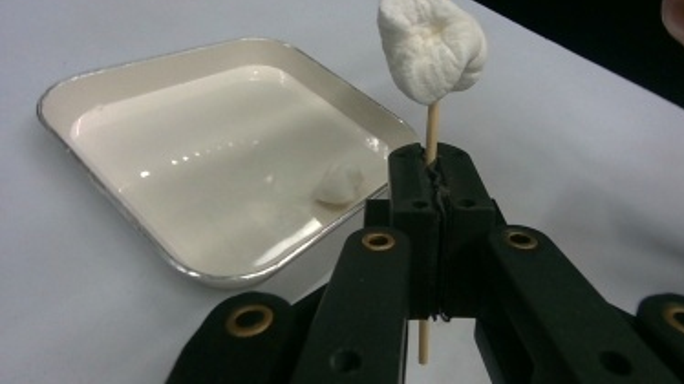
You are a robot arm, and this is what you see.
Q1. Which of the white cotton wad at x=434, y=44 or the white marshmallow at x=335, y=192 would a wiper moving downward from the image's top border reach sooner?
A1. the white cotton wad

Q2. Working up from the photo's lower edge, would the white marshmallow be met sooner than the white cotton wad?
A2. yes

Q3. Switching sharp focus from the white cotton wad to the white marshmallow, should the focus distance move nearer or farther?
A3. farther

